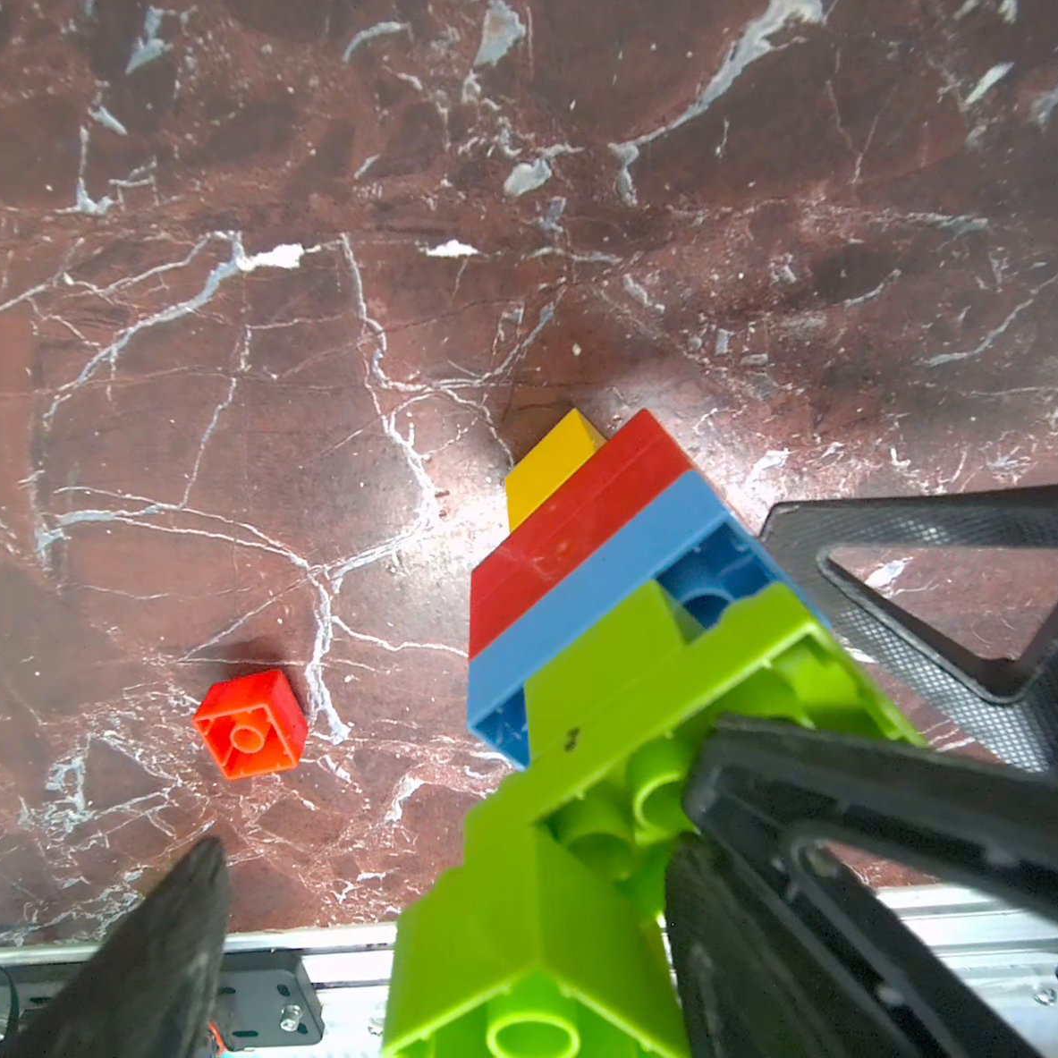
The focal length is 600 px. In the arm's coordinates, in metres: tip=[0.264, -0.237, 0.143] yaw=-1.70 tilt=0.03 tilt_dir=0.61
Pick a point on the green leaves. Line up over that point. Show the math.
Green leaves: pixel (529, 914)
Spot straight below the gripper: (449, 861)
Offset right in the image: about 0.011 m
Offset up in the image: about 0.007 m (as if seen from straight overhead; perspective puts the point's pixel below the landing spot)
Image right, in the arm's axes = (cos(yaw), sin(yaw)) = (cos(-1.70), sin(-1.70)) = (-0.129, -0.992)
Image up, in the arm's axes = (-sin(yaw), cos(yaw)) = (0.992, -0.129)
Move = offset right * image right + offset up * image up = 0.011 * (-0.129, -0.992) + 0.007 * (0.992, -0.129) = (0.006, -0.012) m
Target = tip + move = (0.264, -0.237) + (0.006, -0.012) = (0.270, -0.249) m
Length of the move = sqrt(0.006^2 + (-0.012)^2) = 0.013 m
Lined up to begin with (within 0.02 m)? 0.013 < 0.02, so yes
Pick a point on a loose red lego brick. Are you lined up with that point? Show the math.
Loose red lego brick: pixel (250, 726)
Spot straight below the gripper: (449, 861)
Offset right in the image: about -0.078 m
Offset up in the image: about -0.080 m (as if seen from straight overhead; perspective puts the point's pixel above the landing spot)
Image right, in the arm's axes = (cos(yaw), sin(yaw)) = (cos(-1.70), sin(-1.70)) = (-0.129, -0.992)
Image up, in the arm's axes = (-sin(yaw), cos(yaw)) = (0.992, -0.129)
Move = offset right * image right + offset up * image up = -0.078 * (-0.129, -0.992) + (-0.080) * (0.992, -0.129) = (-0.069, 0.088) m
Target = tip + move = (0.264, -0.237) + (-0.069, 0.088) = (0.195, -0.149) m
Length of the move = sqrt((-0.069)^2 + 0.088^2) = 0.112 m
Lined up (within 0.02 m)? 0.112 >= 0.02, so no
